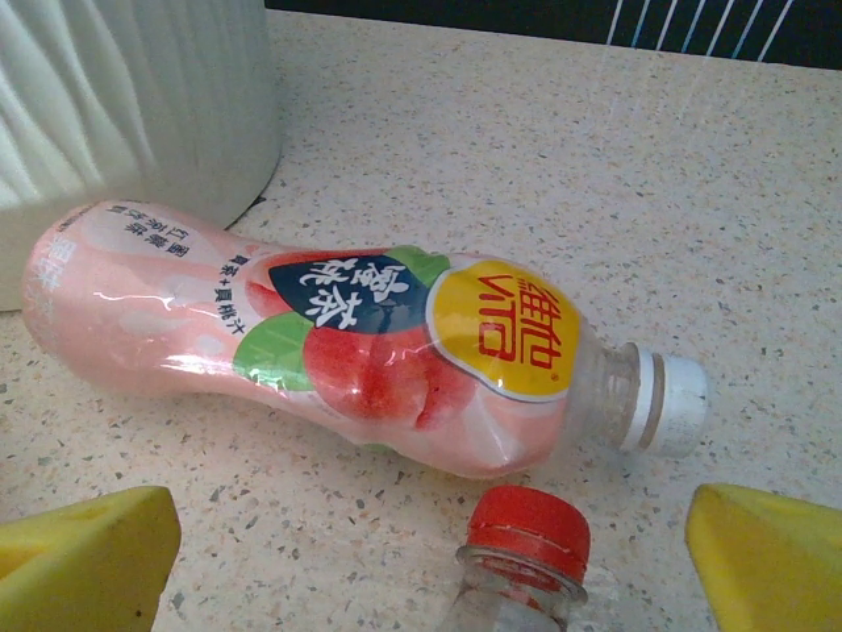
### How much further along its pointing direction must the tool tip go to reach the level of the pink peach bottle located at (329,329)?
approx. 52 millimeters

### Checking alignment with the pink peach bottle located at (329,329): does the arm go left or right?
left

